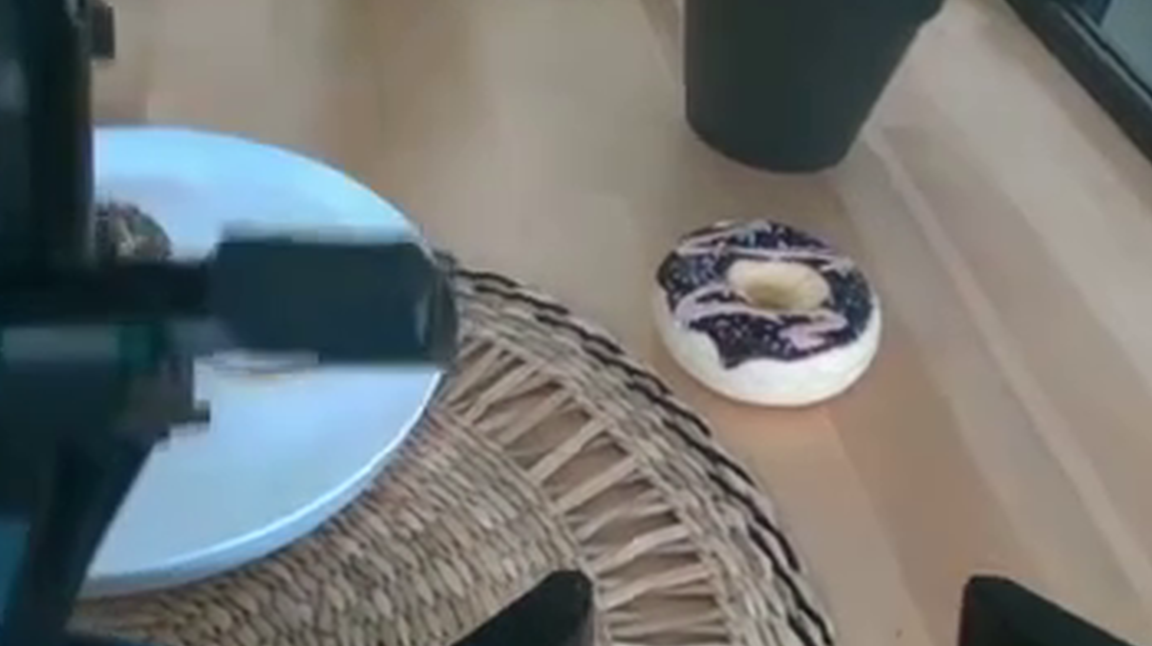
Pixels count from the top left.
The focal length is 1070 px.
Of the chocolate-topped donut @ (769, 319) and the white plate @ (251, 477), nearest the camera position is the white plate.
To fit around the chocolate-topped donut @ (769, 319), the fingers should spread 7.9cm.
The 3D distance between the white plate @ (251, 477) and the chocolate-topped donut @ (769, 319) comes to 17.5cm.
